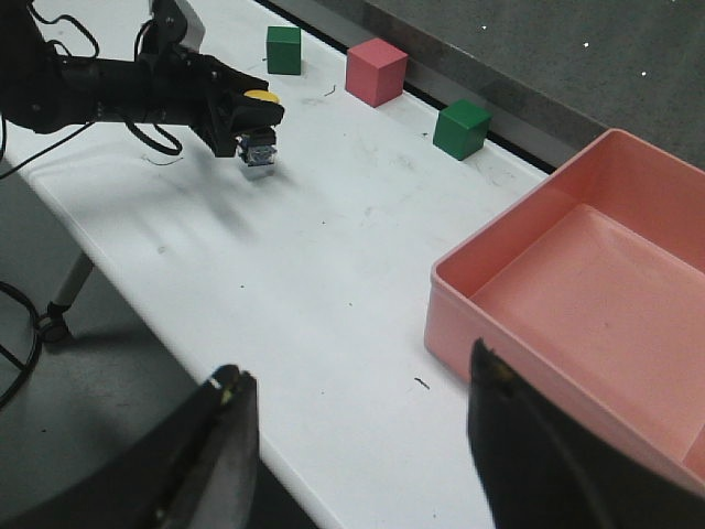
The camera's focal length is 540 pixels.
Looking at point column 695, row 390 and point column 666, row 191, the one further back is point column 666, row 191.
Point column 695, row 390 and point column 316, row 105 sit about 54 cm from each other.
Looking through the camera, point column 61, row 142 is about 64 cm away.
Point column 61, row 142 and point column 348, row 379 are 45 cm apart.
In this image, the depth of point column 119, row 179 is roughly 61 cm.
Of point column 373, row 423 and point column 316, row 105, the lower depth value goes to point column 373, row 423.
